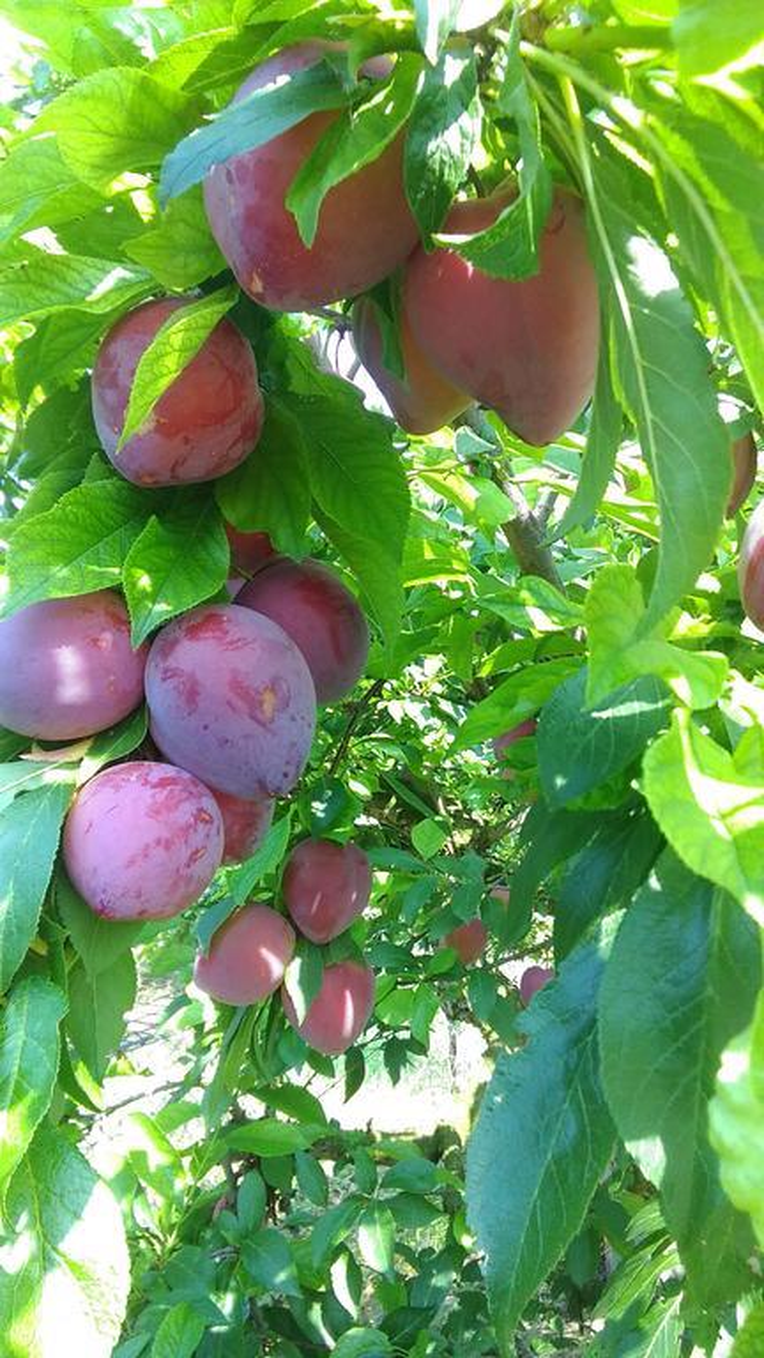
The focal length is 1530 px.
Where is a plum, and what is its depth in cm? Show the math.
Location: (342, 221)
Opposite edges: (257, 69), (338, 299)
Size in the image = sqrt((338 - 257)^2 + (299 - 69)^2) = 244 px
Physical size ≈ 6.2 cm
Distance = focal length * physical size / size in the image = 1530 * 6.2 / 244 = 38.9 cm
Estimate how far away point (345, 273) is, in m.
0.395
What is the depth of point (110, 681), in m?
0.456
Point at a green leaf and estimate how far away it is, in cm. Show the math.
Location: (660, 386)
Opposite edges: (600, 142), (699, 573)
Size in the image = sqrt((699 - 600)^2 + (573 - 142)^2) = 442 px
Physical size ≈ 10.1 cm
Distance = focal length * physical size / size in the image = 1530 * 10.1 / 442 = 35.0 cm
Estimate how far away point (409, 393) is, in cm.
47.2
